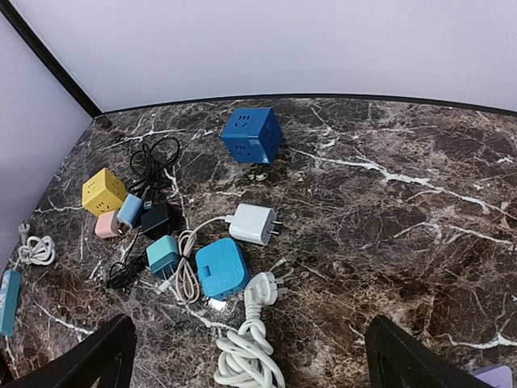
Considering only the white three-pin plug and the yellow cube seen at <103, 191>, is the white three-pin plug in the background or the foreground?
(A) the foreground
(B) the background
A
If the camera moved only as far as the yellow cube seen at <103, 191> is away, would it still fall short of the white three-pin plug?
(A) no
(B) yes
A
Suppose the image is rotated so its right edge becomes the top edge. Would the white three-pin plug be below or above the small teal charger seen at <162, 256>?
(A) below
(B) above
B
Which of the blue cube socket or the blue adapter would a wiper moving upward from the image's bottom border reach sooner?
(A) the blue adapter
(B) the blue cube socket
A
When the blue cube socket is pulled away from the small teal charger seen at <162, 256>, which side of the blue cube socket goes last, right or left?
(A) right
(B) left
B
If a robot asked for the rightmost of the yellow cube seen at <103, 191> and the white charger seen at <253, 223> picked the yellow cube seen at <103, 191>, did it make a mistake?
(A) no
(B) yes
B
